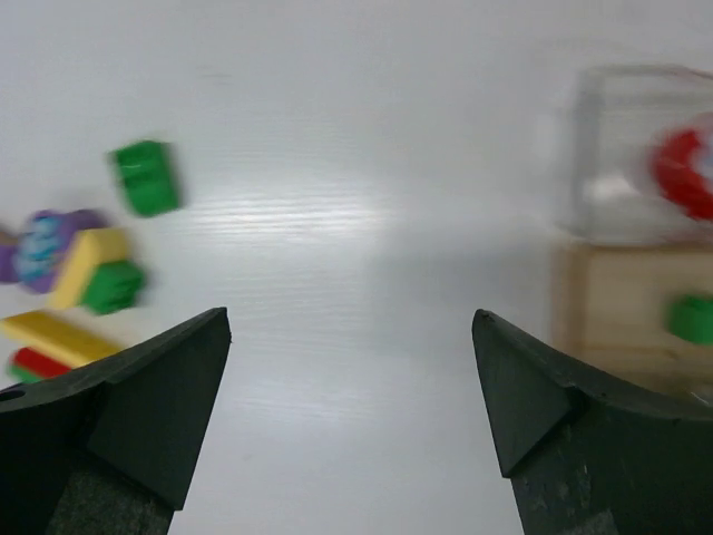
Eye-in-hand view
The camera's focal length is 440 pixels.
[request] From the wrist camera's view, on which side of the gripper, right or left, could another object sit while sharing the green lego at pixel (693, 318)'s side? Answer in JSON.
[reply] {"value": "right"}
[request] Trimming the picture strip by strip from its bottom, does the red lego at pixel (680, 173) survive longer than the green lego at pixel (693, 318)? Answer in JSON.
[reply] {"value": "yes"}
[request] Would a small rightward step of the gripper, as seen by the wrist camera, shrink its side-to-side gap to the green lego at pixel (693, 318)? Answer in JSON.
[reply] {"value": "yes"}
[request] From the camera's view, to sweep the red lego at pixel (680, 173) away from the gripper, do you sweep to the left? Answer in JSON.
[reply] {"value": "no"}
